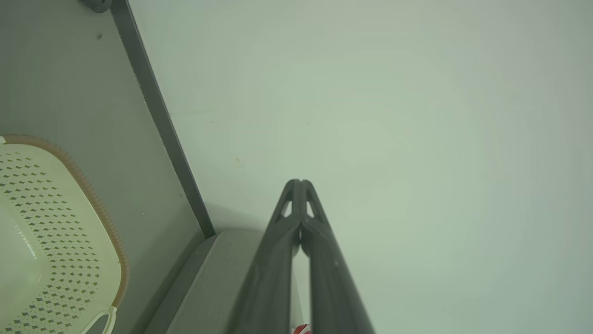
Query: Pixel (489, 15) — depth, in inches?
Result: 17.5 in
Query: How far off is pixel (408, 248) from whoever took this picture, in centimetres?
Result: 77.9 cm
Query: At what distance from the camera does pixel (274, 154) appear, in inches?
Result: 26.7 in
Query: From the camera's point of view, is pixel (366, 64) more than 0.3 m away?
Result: yep
